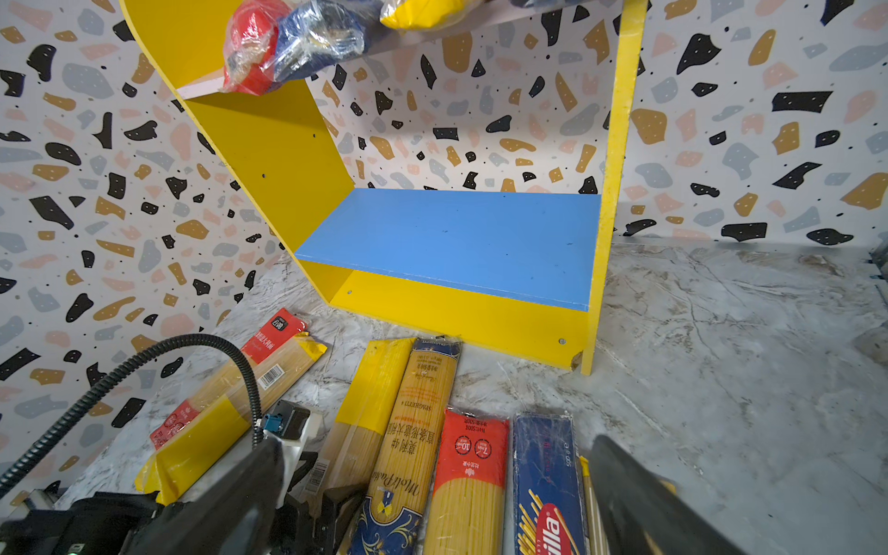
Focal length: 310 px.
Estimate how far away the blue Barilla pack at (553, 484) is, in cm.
31.9
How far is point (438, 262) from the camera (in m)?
0.45
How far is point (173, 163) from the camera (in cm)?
68.2
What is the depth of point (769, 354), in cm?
39.2
